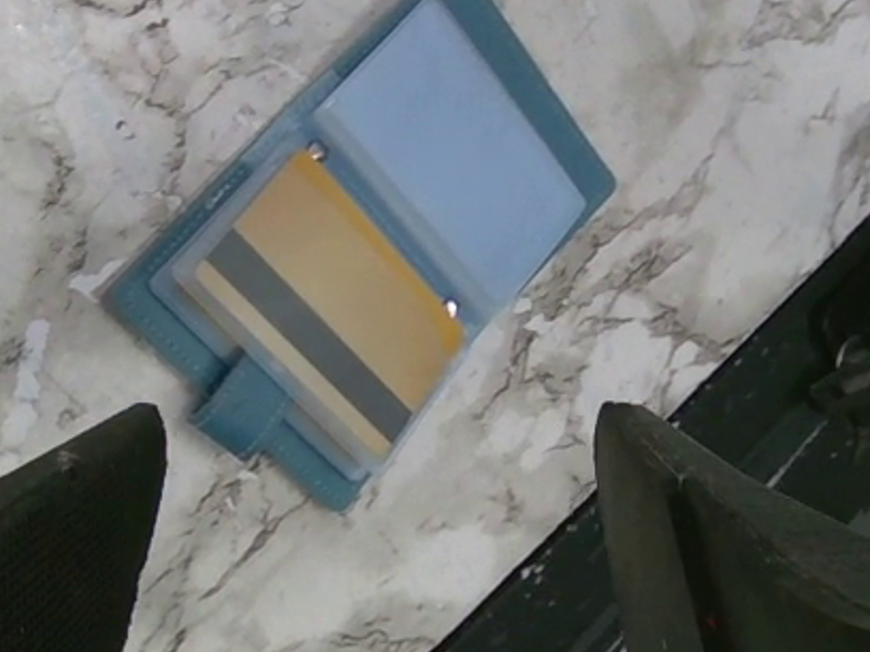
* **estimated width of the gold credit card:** 53 millimetres
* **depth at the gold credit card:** 277 millimetres
